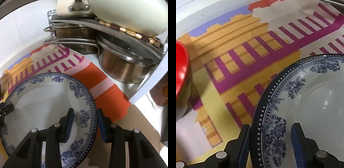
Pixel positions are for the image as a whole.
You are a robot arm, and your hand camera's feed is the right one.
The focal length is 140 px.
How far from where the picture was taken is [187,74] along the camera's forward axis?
129 millimetres

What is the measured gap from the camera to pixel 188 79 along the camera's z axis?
13.5 centimetres

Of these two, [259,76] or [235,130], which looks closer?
[235,130]

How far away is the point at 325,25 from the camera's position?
24.6 centimetres

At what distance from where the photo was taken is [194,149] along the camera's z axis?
0.148 metres

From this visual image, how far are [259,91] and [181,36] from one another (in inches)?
7.63

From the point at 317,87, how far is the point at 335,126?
51 mm

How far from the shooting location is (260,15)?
0.863 ft

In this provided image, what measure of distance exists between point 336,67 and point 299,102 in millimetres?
75

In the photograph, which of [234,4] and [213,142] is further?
[234,4]

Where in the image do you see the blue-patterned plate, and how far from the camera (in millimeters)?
(341,110), 155 millimeters

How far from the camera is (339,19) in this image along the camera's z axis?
0.227 m

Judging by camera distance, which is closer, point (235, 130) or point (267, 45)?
point (235, 130)

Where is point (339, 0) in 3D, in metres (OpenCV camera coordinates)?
(0.127, -0.141, 0.182)

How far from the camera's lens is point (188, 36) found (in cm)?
24.0

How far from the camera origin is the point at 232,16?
0.858 feet

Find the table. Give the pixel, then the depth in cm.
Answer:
(237, 45), 22.6 cm

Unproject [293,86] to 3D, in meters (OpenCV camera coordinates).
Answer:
(0.036, 0.002, 0.155)

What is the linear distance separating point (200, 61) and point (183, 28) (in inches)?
3.59
